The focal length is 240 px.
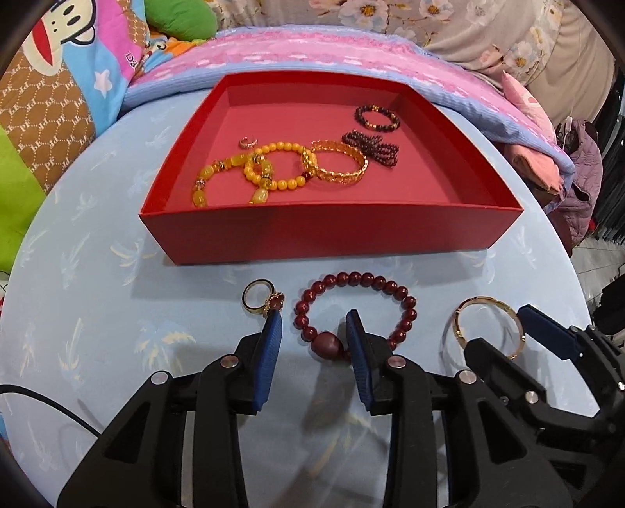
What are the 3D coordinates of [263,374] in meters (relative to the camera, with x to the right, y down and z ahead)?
(-0.018, 0.044, 0.078)

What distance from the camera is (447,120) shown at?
18.7cm

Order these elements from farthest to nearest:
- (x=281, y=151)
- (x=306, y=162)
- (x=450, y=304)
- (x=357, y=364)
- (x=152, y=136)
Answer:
1. (x=152, y=136)
2. (x=281, y=151)
3. (x=306, y=162)
4. (x=450, y=304)
5. (x=357, y=364)

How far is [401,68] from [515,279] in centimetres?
50.0

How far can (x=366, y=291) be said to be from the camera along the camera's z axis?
0.139 metres

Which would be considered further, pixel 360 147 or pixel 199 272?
pixel 360 147

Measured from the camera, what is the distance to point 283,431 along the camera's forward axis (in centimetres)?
9.3

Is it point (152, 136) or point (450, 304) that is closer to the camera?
point (450, 304)

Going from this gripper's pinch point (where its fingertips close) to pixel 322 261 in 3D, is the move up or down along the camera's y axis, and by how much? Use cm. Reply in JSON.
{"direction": "up", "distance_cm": 3.0}

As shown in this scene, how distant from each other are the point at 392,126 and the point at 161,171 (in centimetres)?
24.4

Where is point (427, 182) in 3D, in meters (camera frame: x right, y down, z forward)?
(0.107, -0.066, 0.198)

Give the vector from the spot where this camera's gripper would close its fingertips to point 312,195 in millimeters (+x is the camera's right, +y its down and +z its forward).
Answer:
(0, -78, 44)

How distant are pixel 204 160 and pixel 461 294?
230mm

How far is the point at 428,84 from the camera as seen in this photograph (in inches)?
13.22

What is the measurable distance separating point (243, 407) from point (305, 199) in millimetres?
140

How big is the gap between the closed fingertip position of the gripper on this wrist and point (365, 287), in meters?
0.036

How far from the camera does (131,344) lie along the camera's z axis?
10.5cm

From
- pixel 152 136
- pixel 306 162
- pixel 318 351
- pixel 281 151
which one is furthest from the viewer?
pixel 152 136

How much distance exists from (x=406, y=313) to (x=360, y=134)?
17.7 centimetres

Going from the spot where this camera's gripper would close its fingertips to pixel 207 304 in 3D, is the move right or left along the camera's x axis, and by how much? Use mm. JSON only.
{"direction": "left", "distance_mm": 60}

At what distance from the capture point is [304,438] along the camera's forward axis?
9.1cm

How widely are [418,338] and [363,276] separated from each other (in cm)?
5.0

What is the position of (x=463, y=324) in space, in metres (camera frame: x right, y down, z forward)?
(0.097, 0.046, 0.128)

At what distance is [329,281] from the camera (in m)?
0.134

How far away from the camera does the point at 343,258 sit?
5.83 inches

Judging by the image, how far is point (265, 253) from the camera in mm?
134

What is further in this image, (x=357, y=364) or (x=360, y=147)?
(x=360, y=147)
